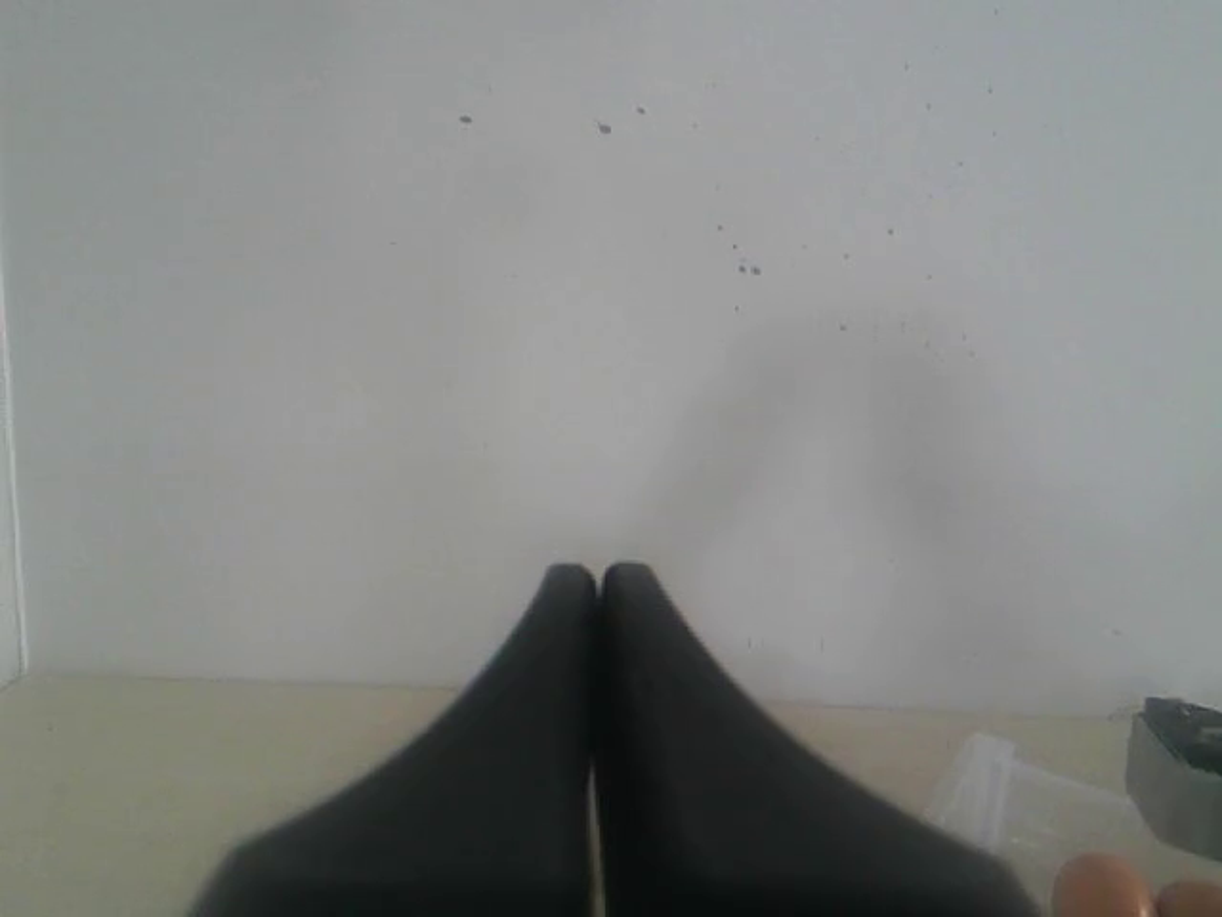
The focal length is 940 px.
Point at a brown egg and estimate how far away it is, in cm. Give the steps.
Location: (1096, 883)
Edge pixels: (1054, 885), (1146, 885)
Size in pixels = 1146 - 1054 = 92 px
Real size ≈ 4.1 cm
Depth = focal length × real size / size in pixels = 940 × 4.1 / 92 = 41.9 cm
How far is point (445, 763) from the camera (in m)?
0.070
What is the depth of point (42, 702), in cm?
65.7
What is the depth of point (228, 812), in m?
0.535
